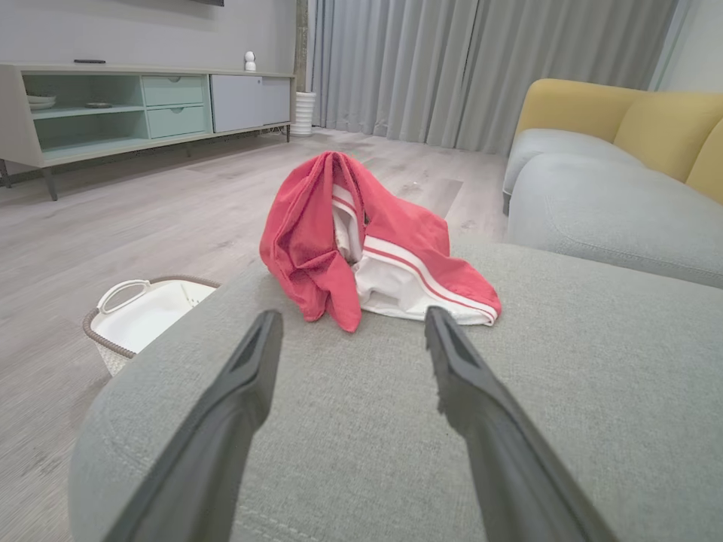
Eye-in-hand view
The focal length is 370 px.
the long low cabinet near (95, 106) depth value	1.64 m.
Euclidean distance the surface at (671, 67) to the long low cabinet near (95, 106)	3.73 m.
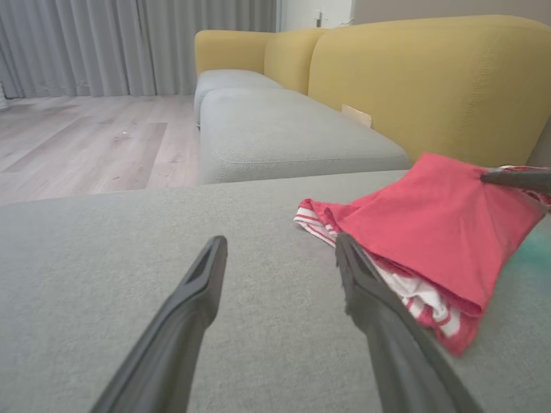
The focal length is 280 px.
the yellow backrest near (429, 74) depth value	0.76 m.
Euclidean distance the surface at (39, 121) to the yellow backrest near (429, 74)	2.73 m.
